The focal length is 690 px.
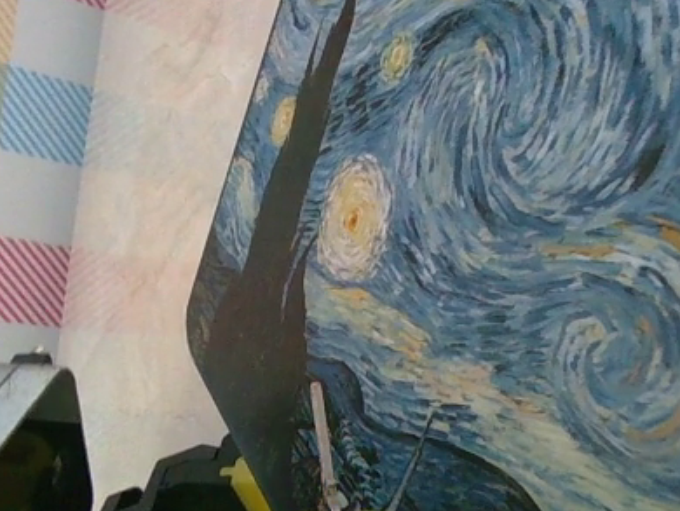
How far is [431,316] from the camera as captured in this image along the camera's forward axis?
0.334 ft

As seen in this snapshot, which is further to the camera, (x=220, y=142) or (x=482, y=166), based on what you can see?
(x=220, y=142)

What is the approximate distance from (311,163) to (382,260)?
34mm

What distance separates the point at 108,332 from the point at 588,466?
0.487 meters

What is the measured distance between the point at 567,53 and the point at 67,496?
0.414ft

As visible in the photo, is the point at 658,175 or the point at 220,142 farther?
the point at 220,142

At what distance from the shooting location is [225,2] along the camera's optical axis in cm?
40.8

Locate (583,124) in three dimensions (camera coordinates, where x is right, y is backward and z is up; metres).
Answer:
(0.030, -0.085, 0.016)

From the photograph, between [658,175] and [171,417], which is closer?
[658,175]

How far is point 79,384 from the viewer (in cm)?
57.3

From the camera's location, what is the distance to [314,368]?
0.126 meters

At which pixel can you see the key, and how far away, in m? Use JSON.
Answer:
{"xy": [325, 471], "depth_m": 0.114}

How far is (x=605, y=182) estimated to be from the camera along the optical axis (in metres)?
0.081

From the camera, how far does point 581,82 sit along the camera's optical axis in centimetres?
8.7

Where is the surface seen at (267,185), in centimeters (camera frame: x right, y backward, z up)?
(-1.6, -15.3, 1.5)

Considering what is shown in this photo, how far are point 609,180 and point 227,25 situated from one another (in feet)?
1.165

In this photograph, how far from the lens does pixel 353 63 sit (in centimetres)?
13.0

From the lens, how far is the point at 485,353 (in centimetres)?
9.2
